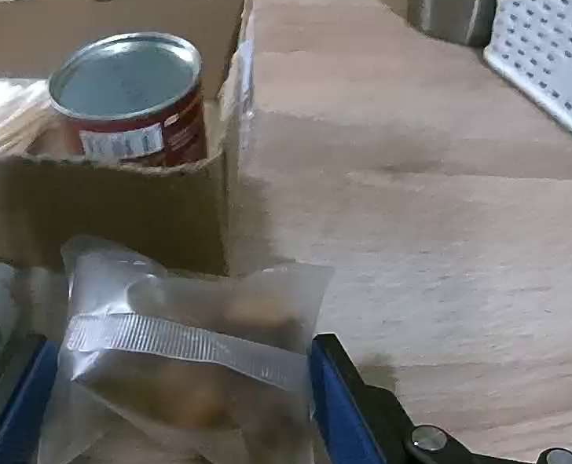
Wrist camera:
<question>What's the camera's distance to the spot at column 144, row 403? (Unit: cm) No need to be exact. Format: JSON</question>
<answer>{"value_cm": 10}</answer>
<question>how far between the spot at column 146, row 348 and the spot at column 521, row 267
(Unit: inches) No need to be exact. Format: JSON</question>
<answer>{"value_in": 6}</answer>
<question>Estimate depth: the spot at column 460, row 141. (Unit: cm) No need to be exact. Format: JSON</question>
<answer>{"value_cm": 24}</answer>
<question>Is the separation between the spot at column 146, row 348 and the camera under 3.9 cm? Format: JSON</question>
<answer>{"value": false}</answer>
